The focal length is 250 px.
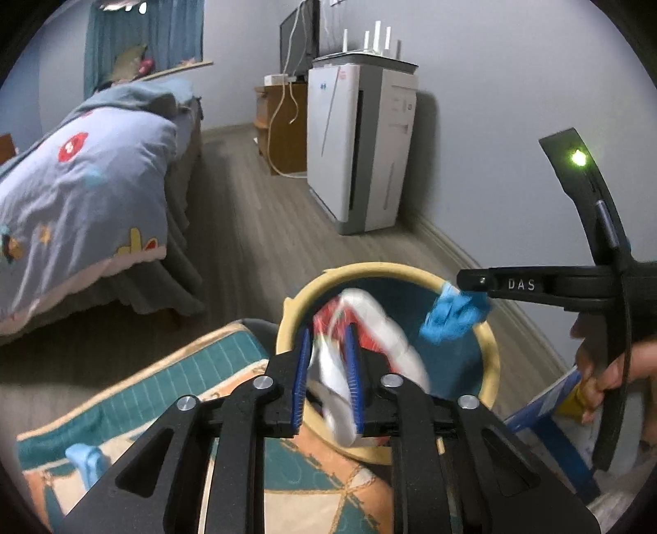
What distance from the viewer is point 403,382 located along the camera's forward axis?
76mm

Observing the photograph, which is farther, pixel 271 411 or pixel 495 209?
pixel 495 209

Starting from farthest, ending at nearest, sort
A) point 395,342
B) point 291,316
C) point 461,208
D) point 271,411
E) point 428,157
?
point 428,157, point 461,208, point 291,316, point 395,342, point 271,411

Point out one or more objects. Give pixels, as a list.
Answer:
- rug [173,394]

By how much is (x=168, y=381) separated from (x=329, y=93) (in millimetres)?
835

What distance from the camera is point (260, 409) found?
67 millimetres

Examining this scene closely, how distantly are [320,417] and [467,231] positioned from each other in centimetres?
69.6

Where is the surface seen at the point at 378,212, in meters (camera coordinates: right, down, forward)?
(0.176, -0.210, 0.871)

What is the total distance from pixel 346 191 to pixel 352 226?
13.5 centimetres

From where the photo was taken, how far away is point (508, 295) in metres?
0.111

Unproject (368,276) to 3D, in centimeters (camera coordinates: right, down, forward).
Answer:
(5.5, 0.7, 35.0)

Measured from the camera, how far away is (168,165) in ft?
1.109

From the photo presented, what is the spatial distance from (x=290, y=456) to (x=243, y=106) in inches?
119.53

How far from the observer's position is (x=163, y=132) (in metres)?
0.307

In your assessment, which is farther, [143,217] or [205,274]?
[205,274]

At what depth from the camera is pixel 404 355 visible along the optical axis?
0.137m

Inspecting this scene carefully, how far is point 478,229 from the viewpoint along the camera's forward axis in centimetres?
64.0

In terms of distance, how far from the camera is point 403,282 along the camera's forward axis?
1.164 feet
